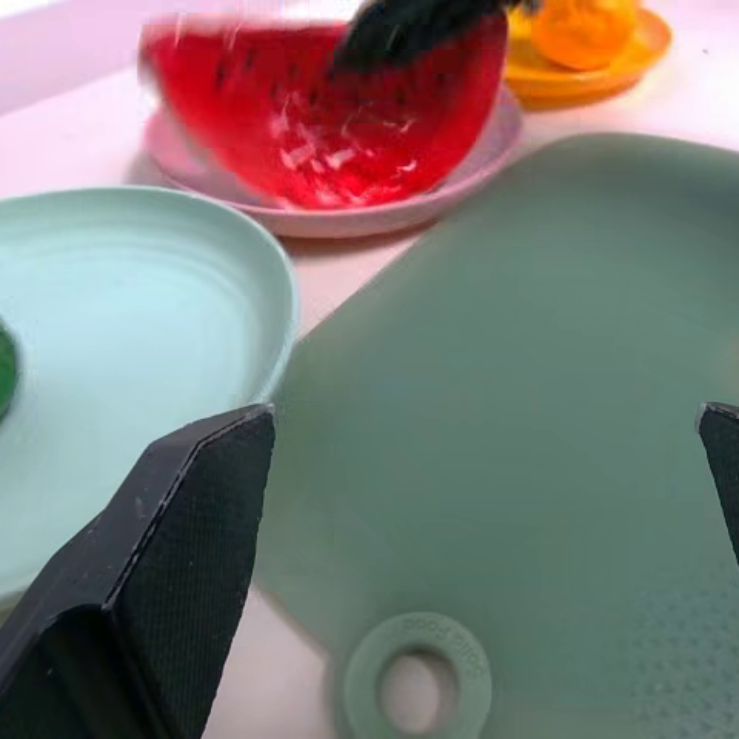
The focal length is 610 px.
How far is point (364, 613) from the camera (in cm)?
15.1
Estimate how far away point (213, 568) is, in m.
0.075
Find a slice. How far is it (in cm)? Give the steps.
Location: (307, 137)
Endpoints: (173, 114), (490, 110)
Apparent size = √((490 − 173)² + (114 − 110)²) = 317 px
True size ≈ 14.4 cm
Depth = focal length × true size ÷ apparent size = 610 × 14.4 ÷ 317 = 27.7 cm
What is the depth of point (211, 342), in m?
0.215
